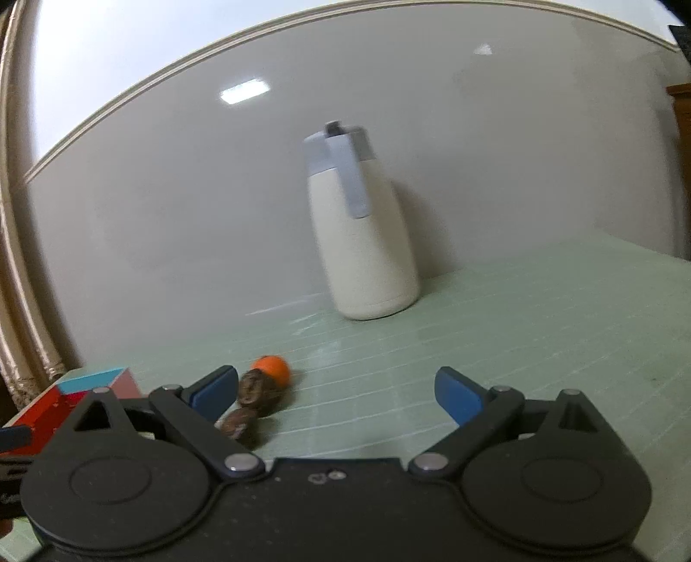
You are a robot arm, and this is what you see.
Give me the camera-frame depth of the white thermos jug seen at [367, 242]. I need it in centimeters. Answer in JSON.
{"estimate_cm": 39.5}
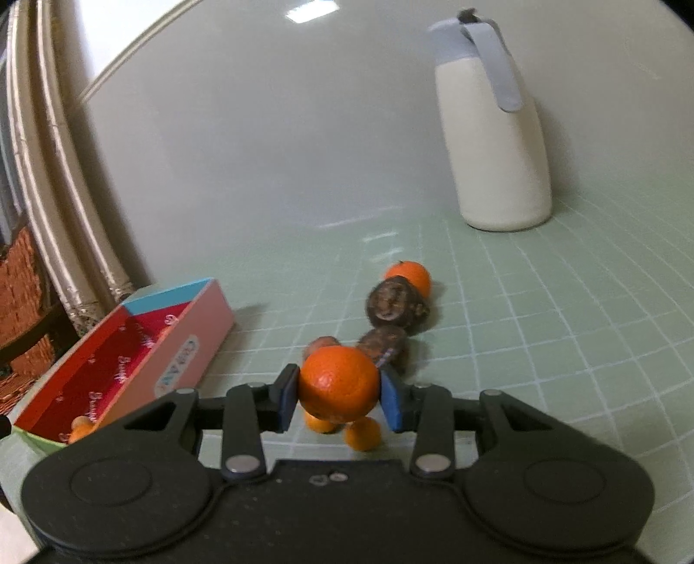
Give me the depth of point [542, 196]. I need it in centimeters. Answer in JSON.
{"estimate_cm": 30.9}
